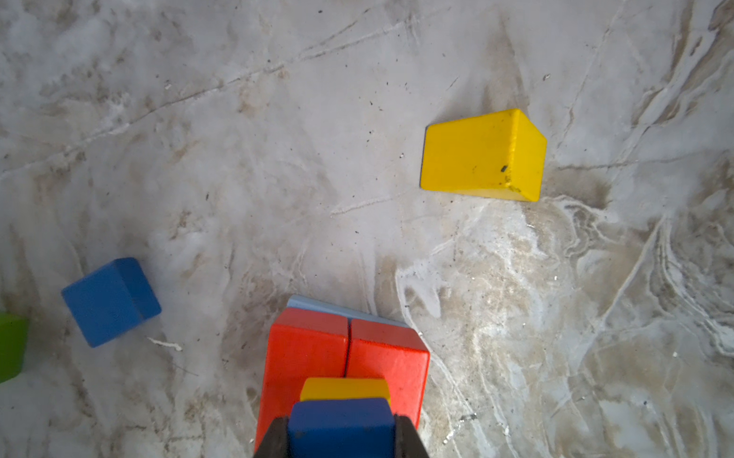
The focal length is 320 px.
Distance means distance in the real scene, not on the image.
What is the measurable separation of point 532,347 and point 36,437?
0.265 metres

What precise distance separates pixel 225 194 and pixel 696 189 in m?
0.231

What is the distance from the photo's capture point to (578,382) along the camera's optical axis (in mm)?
165

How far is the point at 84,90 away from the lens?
15.4 cm

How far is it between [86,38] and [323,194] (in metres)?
0.135

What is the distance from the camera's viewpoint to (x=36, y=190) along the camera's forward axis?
15.1cm

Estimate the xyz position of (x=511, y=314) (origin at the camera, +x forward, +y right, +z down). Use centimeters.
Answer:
(16.3, 7.3, 4.1)

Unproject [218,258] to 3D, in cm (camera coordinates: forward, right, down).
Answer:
(15.6, -7.6, 1.4)

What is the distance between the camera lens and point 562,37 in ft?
0.546

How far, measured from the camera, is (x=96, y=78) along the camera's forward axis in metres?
0.154

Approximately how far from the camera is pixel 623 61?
16.8cm

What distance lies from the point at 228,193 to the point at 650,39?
0.703ft

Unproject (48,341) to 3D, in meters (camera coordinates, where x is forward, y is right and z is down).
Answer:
(0.151, -0.166, 0.054)

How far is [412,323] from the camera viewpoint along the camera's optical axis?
0.527 feet

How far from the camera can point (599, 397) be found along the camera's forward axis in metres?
0.165

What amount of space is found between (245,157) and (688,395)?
251 millimetres

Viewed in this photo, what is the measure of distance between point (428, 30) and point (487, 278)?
116mm

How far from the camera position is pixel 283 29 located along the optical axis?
0.159 metres
